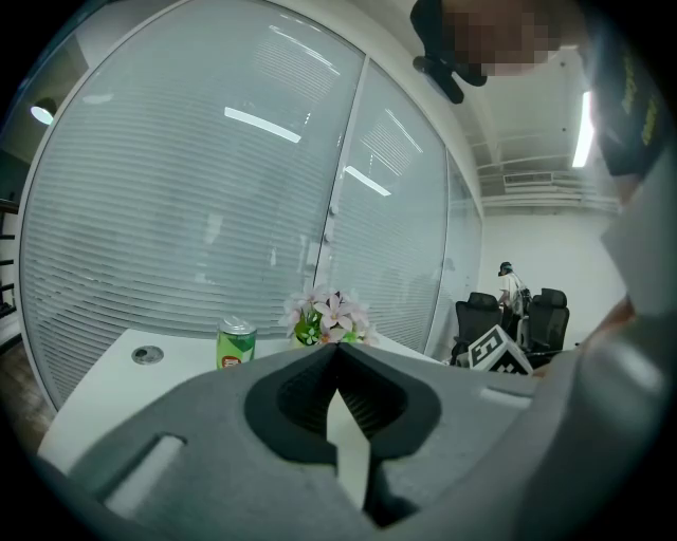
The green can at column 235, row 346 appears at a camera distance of 20.0 cm.
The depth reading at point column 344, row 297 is 28.5 cm.
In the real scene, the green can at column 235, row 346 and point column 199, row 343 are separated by 22.8 cm, point to point.
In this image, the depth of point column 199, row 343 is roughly 30.1 cm.
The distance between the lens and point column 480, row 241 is 228.9 cm.
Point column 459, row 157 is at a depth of 142.4 cm.
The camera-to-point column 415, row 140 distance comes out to 83.0 cm.
